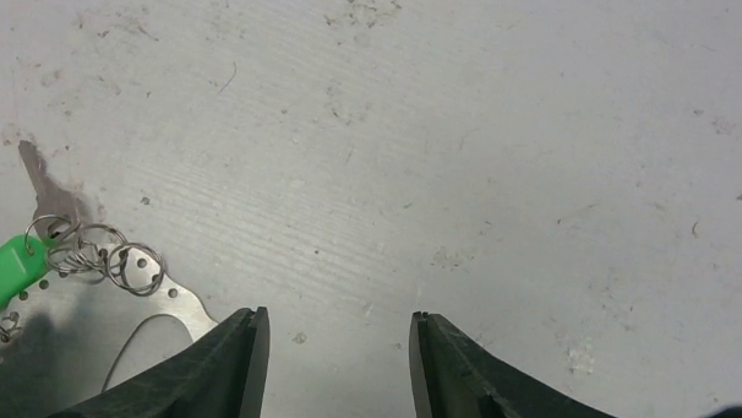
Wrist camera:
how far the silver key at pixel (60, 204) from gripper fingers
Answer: 16.2 cm
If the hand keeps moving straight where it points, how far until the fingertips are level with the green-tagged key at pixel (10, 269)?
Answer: 6.2 cm
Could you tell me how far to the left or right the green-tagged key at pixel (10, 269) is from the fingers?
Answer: 14.4 cm left
